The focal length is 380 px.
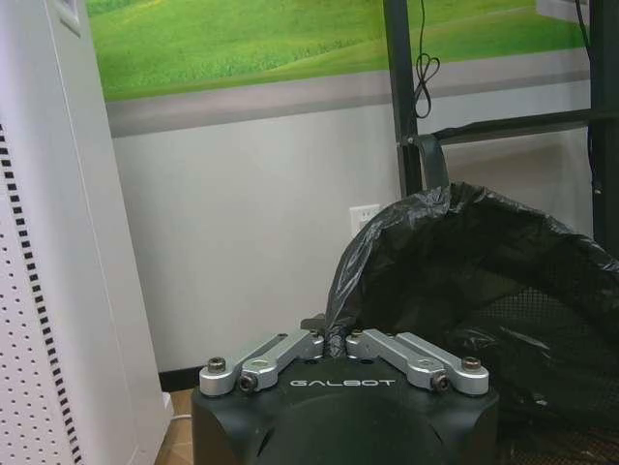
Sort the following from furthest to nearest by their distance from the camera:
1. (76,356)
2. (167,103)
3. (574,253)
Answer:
(167,103) → (76,356) → (574,253)

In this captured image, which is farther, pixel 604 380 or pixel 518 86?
pixel 518 86

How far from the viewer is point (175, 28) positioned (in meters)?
0.912

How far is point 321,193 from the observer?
1005 mm

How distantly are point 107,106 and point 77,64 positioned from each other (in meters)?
0.344

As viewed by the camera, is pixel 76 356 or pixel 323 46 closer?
pixel 76 356

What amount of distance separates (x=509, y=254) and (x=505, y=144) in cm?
90.1

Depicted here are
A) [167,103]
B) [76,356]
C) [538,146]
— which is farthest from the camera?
[538,146]

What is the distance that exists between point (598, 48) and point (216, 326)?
1.187 meters

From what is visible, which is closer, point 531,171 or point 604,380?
point 604,380

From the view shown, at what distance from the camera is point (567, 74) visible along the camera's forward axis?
1.019m

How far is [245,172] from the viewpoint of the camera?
98.0cm

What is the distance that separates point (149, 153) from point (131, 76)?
0.188m

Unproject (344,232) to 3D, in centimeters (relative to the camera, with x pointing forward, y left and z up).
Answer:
(102.5, -9.2, 1.8)

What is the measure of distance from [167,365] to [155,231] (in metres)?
0.372

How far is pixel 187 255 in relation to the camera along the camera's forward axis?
99.9 centimetres

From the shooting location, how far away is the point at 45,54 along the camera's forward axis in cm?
51.2

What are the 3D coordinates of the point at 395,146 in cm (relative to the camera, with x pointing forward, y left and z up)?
(100.5, -22.4, 24.6)

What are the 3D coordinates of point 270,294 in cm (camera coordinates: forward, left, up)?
(103.3, 10.9, -14.8)

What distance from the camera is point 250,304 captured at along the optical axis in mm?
1033

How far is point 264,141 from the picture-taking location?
0.972m

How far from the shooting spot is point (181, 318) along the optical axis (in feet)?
3.356

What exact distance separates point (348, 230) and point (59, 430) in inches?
28.99
